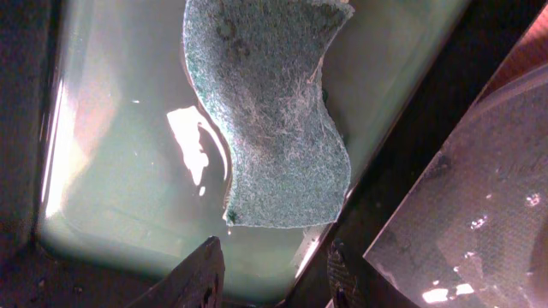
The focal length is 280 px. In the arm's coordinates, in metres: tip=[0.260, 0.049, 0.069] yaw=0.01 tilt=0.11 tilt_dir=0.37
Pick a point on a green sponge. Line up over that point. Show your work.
Green sponge: at (269, 120)
Where the gripper would land: (263, 178)
Offset right in the image ≈ 0.003 m
Offset up in the image ≈ 0.032 m
Image right, in the arm's axes = (cos(yaw), sin(yaw)) = (cos(0.01), sin(0.01)) = (1.000, 0.010)
Image up, in the arm's axes = (-sin(yaw), cos(yaw)) = (-0.010, 1.000)
Move = offset right * image right + offset up * image up = 0.003 * (1.000, 0.010) + 0.032 * (-0.010, 1.000) = (0.003, 0.032) m
New position = tip + move = (0.260, 0.049) + (0.003, 0.032) = (0.263, 0.081) m
Length of the move = sqrt(0.003^2 + 0.032^2) = 0.032 m
Lined up before the move (within 0.02 m)? 0.032 >= 0.02, so no
